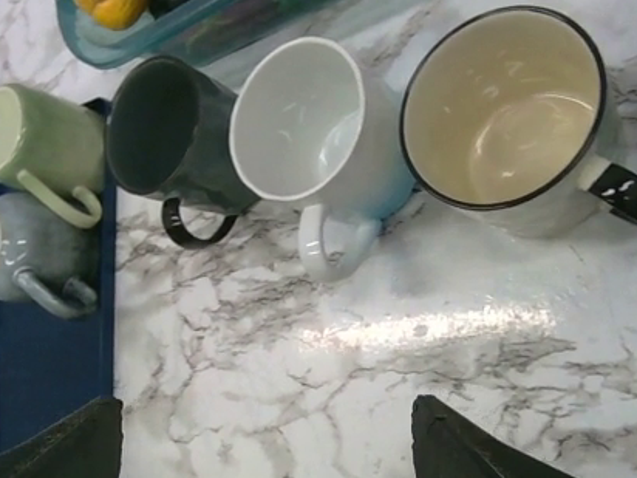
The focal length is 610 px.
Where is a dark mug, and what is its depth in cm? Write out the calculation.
Pixel: (170, 112)
Opposite edges: (122, 83), (245, 209)
Size in the image = sqrt((245 - 122)^2 + (209 - 83)^2) = 176 px
Physical size: about 11.8 cm
Depth = focal length * physical size / size in the image = 610 * 11.8 / 176 = 40.9 cm
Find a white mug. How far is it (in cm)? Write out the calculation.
Pixel: (314, 122)
Opposite edges: (263, 60), (381, 225)
Size in the image = sqrt((381 - 263)^2 + (225 - 60)^2) = 203 px
Physical size: about 11.7 cm
Depth = focal length * physical size / size in the image = 610 * 11.7 / 203 = 35.2 cm
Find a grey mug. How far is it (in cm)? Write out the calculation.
Pixel: (30, 256)
Opposite edges: (25, 300), (50, 211)
Size in the image = sqrt((50 - 25)^2 + (300 - 211)^2) = 92 px
Physical size: about 7.7 cm
Depth = focal length * physical size / size in the image = 610 * 7.7 / 92 = 51.1 cm
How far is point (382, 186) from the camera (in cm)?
34.1
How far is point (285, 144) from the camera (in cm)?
37.5
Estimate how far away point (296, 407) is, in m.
0.418
